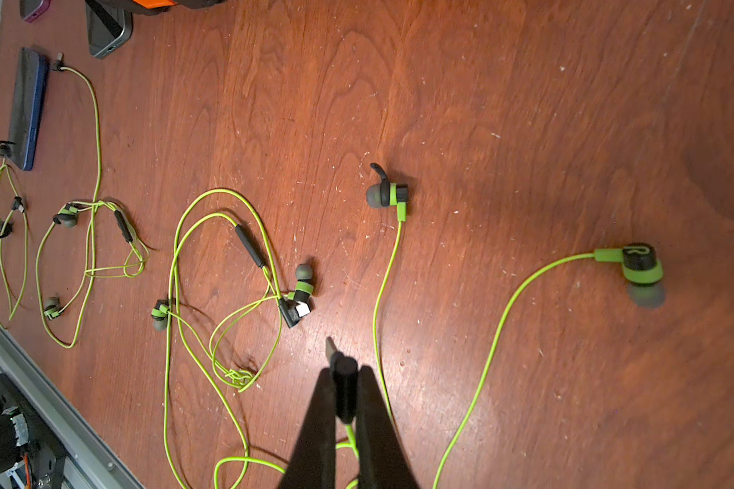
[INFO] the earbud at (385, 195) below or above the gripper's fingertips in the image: Above
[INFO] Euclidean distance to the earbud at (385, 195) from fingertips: 0.100 m
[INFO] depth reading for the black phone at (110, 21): 0.314 m
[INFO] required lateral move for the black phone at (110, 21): Left
